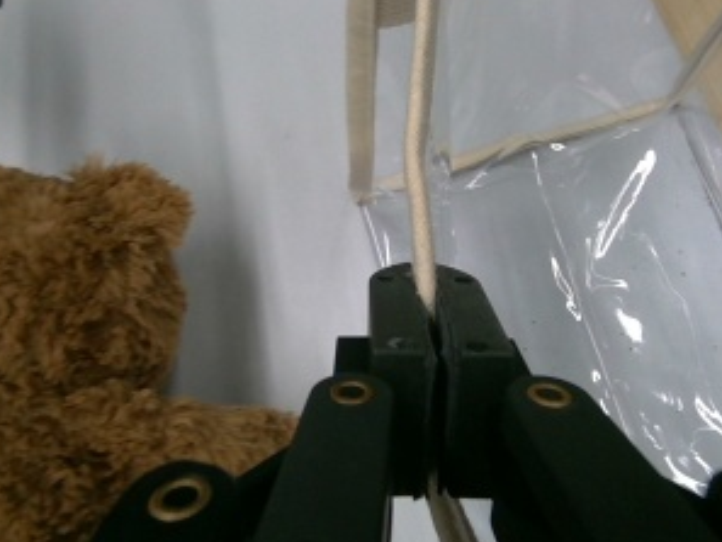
Q1. Depth to pixel x=178, y=288, please. Answer in centimetres.
A1. 23.7 centimeters

Q2. From where the camera stands, is pixel x=224, y=122 or pixel x=83, y=246 closer?
A2. Pixel x=83, y=246

Q3. From where this photo was taken, how far away is pixel x=120, y=288 (centimetres)?
A3. 21.0 centimeters

Q4. how far away is pixel x=696, y=108 from the camera in this shot
Answer in centimetres.
A4. 31.5 centimeters

